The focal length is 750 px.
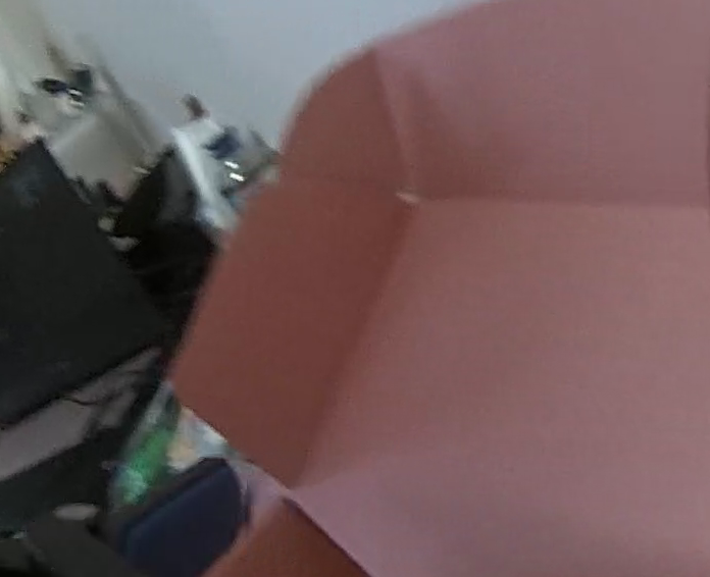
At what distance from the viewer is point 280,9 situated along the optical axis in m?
0.535

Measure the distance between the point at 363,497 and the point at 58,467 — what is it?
544 millimetres

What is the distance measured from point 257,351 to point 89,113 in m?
0.909

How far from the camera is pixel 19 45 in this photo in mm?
1375

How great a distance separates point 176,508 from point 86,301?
0.706m

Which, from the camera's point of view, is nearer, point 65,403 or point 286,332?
point 286,332

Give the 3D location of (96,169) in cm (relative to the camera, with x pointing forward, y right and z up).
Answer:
(104.1, -37.7, 16.8)

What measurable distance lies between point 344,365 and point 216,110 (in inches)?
23.97

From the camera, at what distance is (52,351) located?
814 millimetres

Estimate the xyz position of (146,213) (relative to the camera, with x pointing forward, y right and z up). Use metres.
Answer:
(0.811, -0.231, 0.081)

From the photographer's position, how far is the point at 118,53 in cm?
94.2

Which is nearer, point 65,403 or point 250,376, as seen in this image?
point 250,376

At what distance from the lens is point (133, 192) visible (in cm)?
82.0

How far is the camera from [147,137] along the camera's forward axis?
1.092 m

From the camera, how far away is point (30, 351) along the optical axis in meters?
0.825

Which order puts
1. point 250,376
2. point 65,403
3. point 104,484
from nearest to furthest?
point 250,376 < point 104,484 < point 65,403

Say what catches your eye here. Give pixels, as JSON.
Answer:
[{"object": "lid", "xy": [538, 368]}]

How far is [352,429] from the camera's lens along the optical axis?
235mm
